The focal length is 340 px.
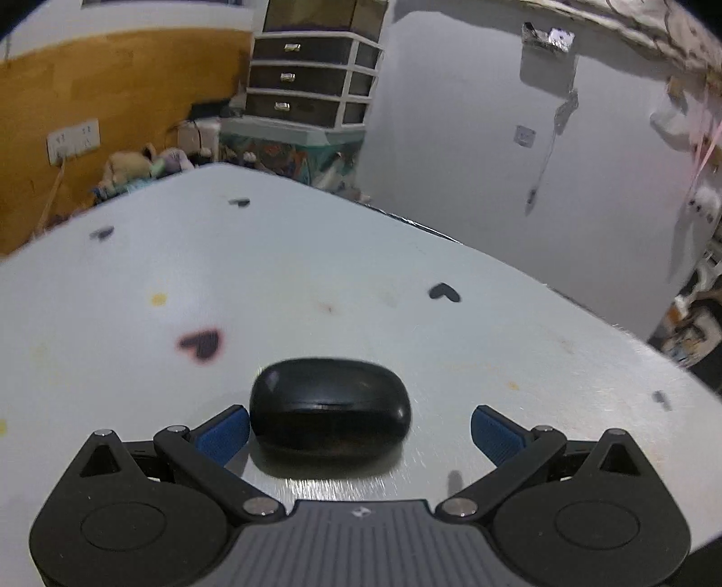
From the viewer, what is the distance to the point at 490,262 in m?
0.351

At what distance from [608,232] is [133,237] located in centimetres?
104.9

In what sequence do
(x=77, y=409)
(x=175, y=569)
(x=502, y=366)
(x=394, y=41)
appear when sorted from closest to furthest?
1. (x=175, y=569)
2. (x=77, y=409)
3. (x=502, y=366)
4. (x=394, y=41)

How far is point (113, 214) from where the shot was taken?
12.14 inches

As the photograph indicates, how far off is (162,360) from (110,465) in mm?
125

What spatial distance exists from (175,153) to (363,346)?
2.929 feet

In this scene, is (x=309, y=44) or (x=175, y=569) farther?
(x=309, y=44)

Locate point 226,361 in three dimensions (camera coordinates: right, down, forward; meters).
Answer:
(-0.081, 0.019, 0.194)

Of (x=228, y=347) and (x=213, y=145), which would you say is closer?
(x=228, y=347)

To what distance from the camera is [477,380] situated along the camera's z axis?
21.8 cm

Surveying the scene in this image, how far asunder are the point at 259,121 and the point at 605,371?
94.3 cm

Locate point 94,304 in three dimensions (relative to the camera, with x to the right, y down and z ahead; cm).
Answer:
(-20.9, -2.0, 20.5)

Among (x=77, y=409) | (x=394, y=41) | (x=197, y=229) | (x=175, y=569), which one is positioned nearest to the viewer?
(x=175, y=569)

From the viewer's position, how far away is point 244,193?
0.382 metres

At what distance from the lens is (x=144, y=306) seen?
214mm

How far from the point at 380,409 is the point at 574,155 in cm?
91.8

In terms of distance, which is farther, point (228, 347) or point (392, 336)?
point (392, 336)

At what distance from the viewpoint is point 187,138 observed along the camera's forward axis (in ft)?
2.676

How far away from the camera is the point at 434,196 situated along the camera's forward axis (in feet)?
3.093

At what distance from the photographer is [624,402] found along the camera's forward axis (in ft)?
0.734

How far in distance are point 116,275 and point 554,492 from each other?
1.043ft

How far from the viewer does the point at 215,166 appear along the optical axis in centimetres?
45.3

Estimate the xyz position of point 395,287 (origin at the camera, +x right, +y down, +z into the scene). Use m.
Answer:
(0.030, -0.035, 0.281)
